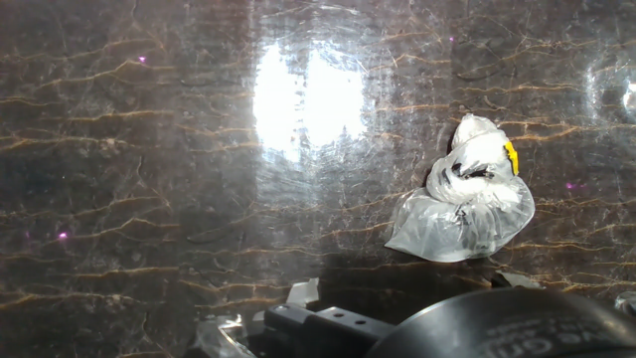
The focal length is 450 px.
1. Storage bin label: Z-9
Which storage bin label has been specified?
The specified storage bin label is Z-9.
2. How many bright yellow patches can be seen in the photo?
There is one bright yellow patch.
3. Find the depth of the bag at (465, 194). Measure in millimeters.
363
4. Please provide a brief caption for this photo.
Crumpled clear plastic bag on a dark, veined surface
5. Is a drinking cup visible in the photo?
No, none is visible.
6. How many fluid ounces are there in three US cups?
24 US fluid ounces
